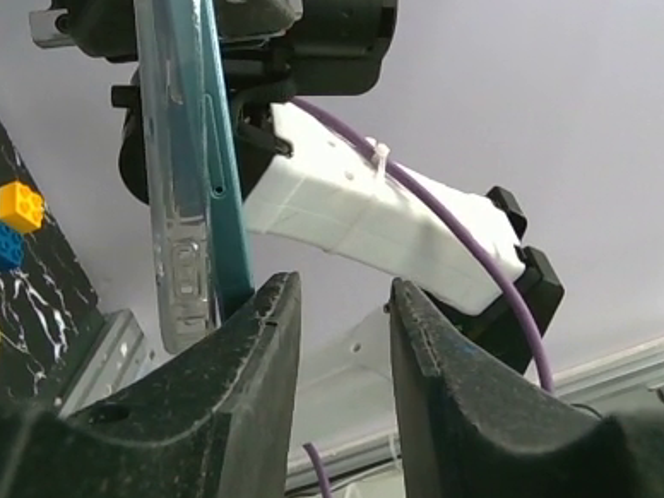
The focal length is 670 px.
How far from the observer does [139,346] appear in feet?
2.723

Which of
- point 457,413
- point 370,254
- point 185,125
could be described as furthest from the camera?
point 370,254

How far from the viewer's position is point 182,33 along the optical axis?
10.9 cm

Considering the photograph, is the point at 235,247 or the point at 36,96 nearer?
the point at 235,247

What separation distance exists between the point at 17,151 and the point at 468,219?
0.531 meters

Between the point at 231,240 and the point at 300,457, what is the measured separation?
0.793 m

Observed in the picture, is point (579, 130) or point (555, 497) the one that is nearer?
point (555, 497)

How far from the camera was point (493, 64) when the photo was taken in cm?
69.5

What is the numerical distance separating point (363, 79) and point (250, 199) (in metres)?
0.081

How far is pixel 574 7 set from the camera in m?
0.670

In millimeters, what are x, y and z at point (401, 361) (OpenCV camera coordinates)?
(12, 20, 118)

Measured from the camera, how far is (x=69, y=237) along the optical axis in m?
0.770

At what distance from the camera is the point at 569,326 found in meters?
0.853

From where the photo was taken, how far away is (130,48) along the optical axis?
0.609 feet

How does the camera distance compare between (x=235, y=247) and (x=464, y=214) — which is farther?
(x=464, y=214)

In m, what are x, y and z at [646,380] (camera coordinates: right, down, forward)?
(0.400, 0.167, 0.849)

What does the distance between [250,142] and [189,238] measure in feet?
0.630

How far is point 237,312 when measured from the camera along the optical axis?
0.393 feet

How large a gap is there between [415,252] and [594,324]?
0.558 m

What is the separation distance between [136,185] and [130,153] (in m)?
0.018

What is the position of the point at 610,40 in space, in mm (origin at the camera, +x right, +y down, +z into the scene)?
(294, -221, 686)

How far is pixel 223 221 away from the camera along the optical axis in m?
0.125

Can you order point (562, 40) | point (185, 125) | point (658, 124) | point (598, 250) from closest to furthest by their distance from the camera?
point (185, 125) < point (562, 40) < point (658, 124) < point (598, 250)
